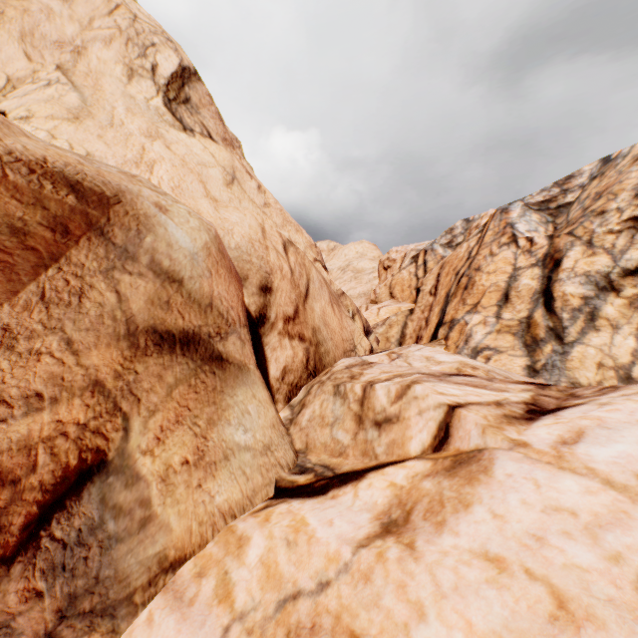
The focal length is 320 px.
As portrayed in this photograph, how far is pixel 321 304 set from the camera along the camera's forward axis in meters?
9.32

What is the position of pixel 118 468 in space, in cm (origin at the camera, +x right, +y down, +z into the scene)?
(-201, 149, 319)

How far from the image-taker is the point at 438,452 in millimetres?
3730

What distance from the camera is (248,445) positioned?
15.3 feet

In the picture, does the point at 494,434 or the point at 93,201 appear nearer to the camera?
the point at 494,434

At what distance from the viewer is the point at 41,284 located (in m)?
3.45

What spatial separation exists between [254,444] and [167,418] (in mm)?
1378

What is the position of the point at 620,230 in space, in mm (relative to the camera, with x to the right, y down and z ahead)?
(10945, -3202, 11578)

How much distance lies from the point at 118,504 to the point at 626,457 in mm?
4501

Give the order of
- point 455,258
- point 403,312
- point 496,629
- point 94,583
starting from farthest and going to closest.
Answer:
point 403,312, point 455,258, point 94,583, point 496,629

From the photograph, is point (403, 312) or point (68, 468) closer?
point (68, 468)

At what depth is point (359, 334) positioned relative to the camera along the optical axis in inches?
426

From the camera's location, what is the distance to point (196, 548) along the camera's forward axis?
3414 mm

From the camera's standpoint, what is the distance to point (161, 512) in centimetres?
333

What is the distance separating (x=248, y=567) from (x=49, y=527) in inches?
68.6

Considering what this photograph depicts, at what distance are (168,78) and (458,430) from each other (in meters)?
12.1

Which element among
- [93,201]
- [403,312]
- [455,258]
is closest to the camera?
[93,201]

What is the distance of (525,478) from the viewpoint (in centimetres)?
265

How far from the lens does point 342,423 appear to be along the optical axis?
534 centimetres

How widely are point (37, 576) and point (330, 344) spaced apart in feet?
23.9

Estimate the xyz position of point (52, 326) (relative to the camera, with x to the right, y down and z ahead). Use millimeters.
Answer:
(-2785, 78, 3332)

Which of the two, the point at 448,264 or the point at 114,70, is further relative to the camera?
the point at 448,264

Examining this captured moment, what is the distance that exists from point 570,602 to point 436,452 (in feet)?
6.56
